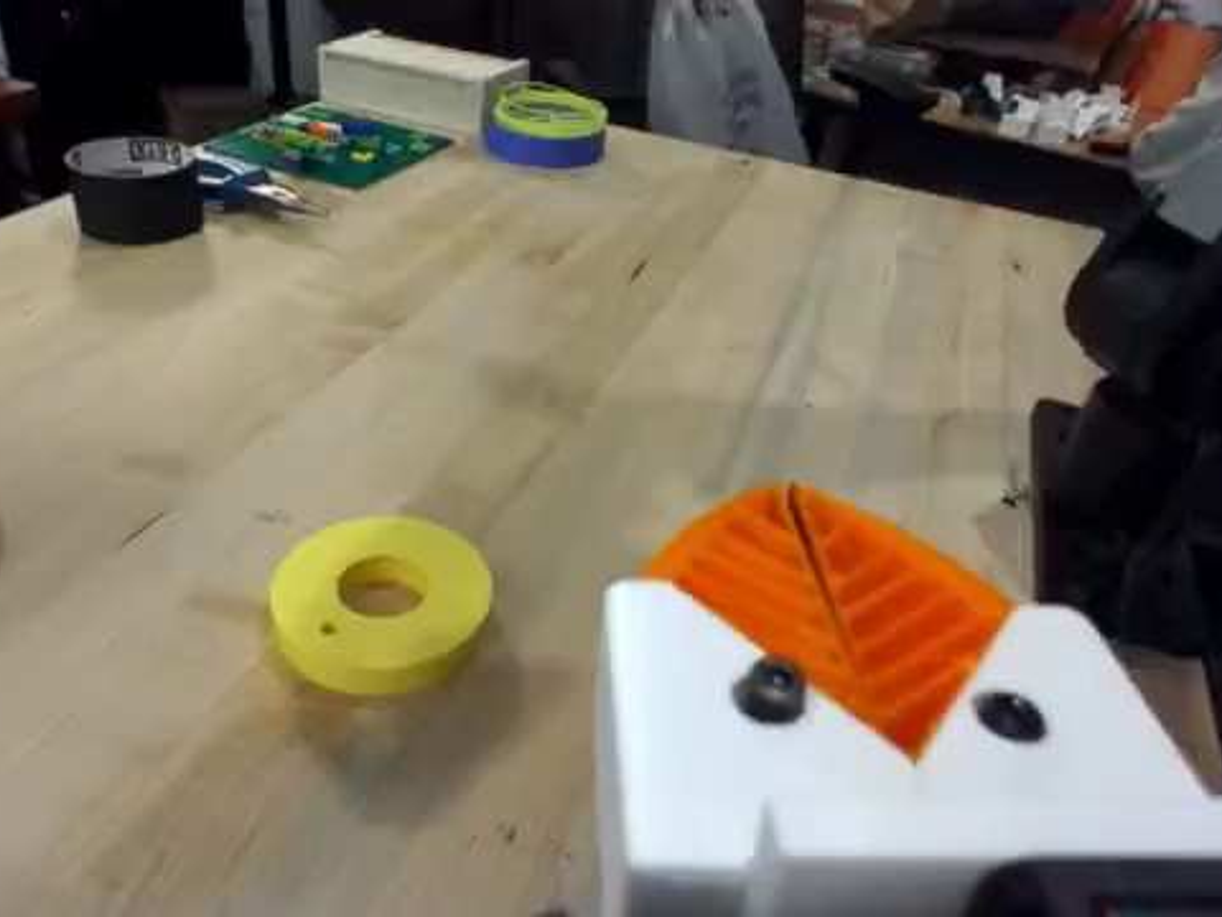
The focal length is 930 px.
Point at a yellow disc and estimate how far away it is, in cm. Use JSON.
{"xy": [357, 653], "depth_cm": 34.6}
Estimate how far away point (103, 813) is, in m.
0.302
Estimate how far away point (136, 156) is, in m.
0.671
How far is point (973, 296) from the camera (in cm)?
71.7
